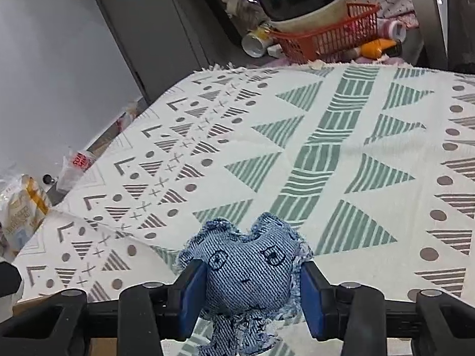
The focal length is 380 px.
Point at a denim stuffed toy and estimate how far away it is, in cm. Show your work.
Pixel: (254, 271)
Endpoints: (241, 233), (261, 352)
Apparent span = √((261 - 241)² + (352 - 233)²) = 121 px
Real span ≈ 4.6 cm
Depth = focal length × real span / apparent span = 380 × 4.6 / 121 = 14.4 cm
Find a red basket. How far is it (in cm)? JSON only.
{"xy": [327, 42], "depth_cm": 61.9}
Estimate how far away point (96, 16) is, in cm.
146.6
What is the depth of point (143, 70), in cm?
164.8
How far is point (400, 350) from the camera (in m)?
0.25
